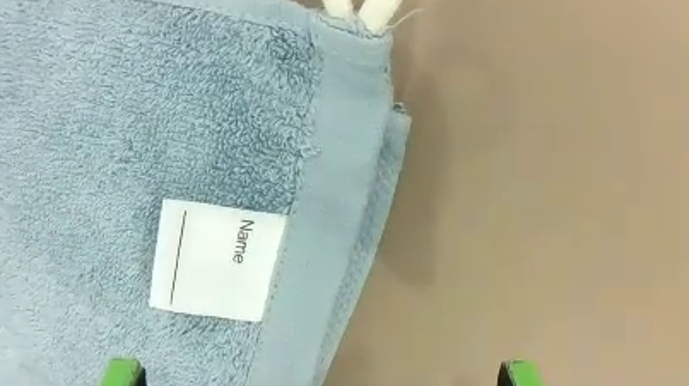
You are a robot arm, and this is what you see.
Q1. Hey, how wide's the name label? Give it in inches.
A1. approximately 1.3in

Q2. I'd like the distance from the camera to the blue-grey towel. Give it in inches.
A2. approximately 6.2in

